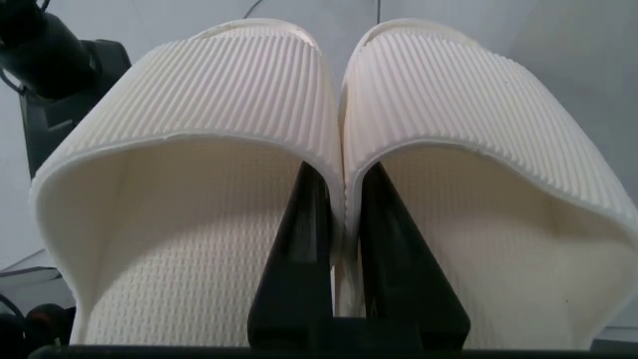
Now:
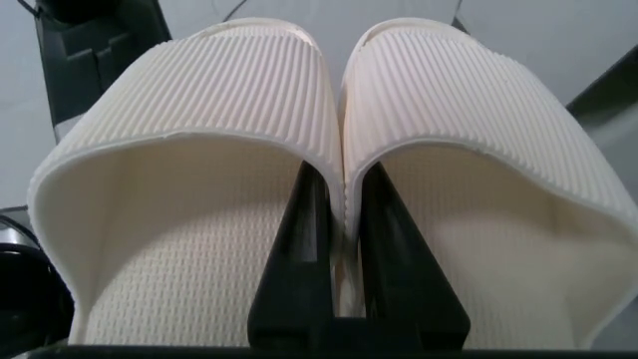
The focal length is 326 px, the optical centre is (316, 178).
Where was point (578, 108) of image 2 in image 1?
hidden
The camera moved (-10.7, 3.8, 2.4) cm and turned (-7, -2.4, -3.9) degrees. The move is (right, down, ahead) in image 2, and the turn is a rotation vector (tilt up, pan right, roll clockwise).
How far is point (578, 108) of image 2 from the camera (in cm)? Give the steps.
Same point in image 1: hidden, so can't triangulate
Depth: about 52.8 cm
